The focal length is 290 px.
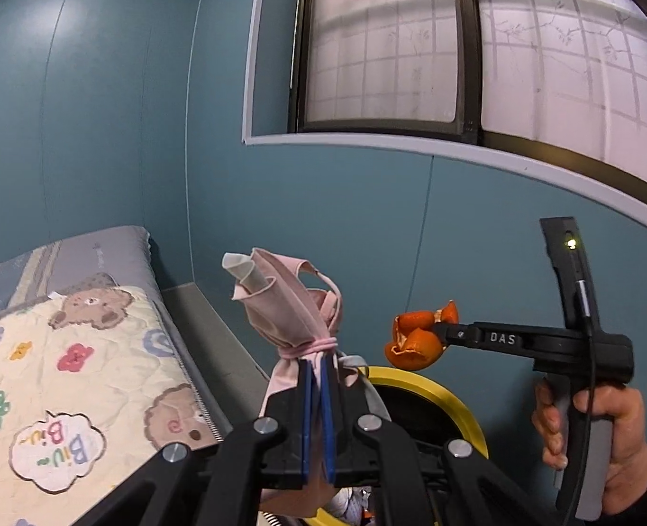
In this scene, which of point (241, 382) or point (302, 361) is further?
point (241, 382)

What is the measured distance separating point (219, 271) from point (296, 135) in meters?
0.83

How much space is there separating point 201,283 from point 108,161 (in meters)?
0.92

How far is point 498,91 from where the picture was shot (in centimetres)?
45.1

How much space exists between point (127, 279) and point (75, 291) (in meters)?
0.20

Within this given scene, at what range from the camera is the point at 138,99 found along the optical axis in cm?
115.9

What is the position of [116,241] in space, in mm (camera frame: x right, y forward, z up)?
(-920, 1065, 123)

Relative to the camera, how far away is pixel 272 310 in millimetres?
114

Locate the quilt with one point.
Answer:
(51, 376)

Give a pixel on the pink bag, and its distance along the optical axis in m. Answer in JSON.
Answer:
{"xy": [288, 315], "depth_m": 0.116}

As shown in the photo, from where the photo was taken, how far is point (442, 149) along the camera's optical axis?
0.40m

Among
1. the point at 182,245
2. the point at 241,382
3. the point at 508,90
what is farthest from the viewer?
the point at 182,245

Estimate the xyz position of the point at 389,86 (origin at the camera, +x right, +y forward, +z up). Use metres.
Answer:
(0.171, 0.641, 0.459)

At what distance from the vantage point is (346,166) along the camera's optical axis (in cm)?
56.1

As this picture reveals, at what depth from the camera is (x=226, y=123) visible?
38.58 inches

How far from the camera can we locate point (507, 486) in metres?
0.04

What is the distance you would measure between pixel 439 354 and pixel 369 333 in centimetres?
36.3

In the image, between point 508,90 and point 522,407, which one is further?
point 508,90

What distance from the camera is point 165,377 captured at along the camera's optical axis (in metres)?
0.39
